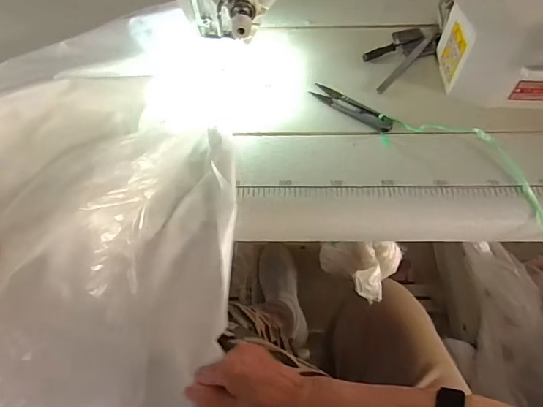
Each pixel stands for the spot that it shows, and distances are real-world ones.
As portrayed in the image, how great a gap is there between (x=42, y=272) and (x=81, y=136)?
0.128 m

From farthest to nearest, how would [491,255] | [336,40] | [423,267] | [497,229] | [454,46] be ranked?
[423,267] > [491,255] > [336,40] > [454,46] > [497,229]

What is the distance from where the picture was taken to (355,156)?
427 mm

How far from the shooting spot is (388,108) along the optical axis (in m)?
0.455

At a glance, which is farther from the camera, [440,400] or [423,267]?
[423,267]

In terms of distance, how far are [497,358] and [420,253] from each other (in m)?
0.280

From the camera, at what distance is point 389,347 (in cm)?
53.4

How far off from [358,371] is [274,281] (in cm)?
38.6

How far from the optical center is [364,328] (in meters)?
0.567

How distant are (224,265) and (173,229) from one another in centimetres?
6.0

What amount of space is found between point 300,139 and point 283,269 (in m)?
0.529

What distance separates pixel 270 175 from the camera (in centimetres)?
41.5

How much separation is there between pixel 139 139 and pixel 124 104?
4.4 centimetres

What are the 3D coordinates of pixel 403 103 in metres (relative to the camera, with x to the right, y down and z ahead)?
(0.143, -0.109, 0.459)

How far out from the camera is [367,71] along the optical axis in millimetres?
488

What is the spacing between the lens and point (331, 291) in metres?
0.935

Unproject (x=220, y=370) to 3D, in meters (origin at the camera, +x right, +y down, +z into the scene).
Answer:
(-0.048, 0.156, 0.396)

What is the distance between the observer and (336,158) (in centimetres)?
42.6

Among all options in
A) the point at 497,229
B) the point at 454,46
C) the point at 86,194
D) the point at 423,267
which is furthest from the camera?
the point at 423,267

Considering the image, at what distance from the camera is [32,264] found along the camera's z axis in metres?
0.355

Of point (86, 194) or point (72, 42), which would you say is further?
point (72, 42)

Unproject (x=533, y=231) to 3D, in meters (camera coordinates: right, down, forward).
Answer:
(0.241, 0.025, 0.397)

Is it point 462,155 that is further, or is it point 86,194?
point 462,155
